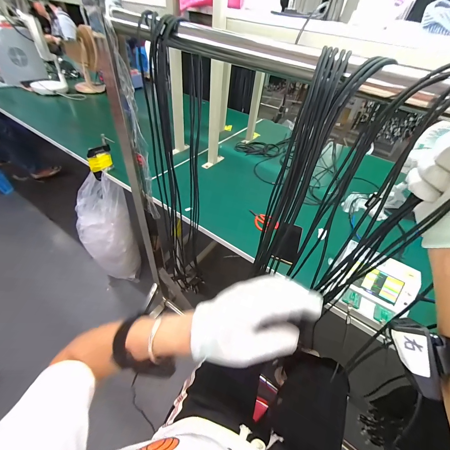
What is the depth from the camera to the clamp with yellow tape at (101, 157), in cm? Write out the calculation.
Opposite edges: (101, 134), (101, 180)
Physical size parallel to the image plane ~ 18.0 cm
Size in pixels = 180 - 134 = 46 px
Focal length ~ 220 px
Distance from the camera = focal length * physical size / size in pixels = 220 * 18.0 / 46 = 86.1 cm
